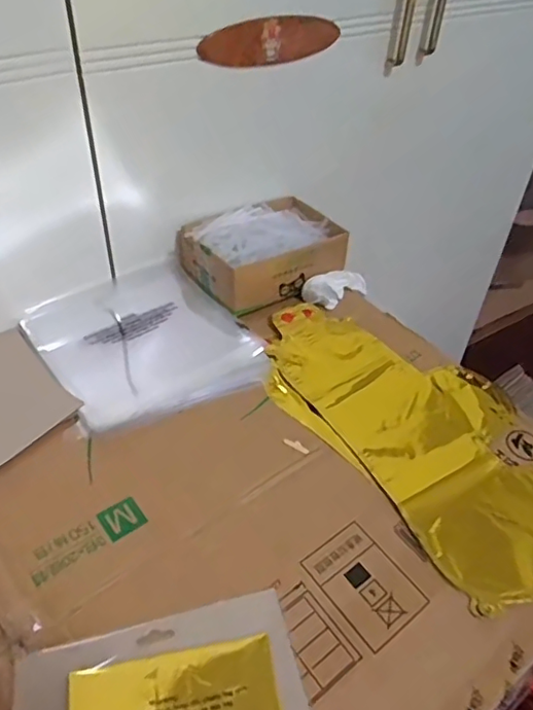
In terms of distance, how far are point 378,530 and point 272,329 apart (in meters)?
0.28

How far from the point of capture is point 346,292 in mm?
784

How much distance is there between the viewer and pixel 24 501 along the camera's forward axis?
52.9 cm

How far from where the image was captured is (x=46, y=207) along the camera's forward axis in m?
0.65

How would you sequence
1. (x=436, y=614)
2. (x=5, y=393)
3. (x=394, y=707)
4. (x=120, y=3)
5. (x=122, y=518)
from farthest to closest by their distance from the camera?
(x=5, y=393) → (x=120, y=3) → (x=122, y=518) → (x=436, y=614) → (x=394, y=707)

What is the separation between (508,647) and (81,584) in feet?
1.13

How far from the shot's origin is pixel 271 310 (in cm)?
73.9

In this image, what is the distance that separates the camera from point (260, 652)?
436 millimetres

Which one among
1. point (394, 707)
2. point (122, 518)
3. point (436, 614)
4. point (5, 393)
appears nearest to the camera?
point (394, 707)

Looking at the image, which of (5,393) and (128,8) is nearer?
(128,8)

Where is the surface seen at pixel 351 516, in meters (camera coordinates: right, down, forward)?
(0.078, 0.147, 0.529)

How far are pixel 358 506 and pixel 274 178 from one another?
94.0 centimetres

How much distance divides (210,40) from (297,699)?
647 mm

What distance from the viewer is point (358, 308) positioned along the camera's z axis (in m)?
0.76

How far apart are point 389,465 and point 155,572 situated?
0.786 ft

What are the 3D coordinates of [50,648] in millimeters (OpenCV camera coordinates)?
(-158, 216, 436)

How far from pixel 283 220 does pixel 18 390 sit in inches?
15.44

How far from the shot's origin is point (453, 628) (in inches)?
18.23

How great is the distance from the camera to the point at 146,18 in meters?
0.59

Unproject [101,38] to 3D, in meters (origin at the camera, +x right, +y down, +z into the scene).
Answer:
(-0.172, -0.331, 0.607)

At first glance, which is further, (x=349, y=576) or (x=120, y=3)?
(x=120, y=3)

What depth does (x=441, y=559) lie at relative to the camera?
50.2cm

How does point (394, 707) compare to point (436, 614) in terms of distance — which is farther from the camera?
point (436, 614)
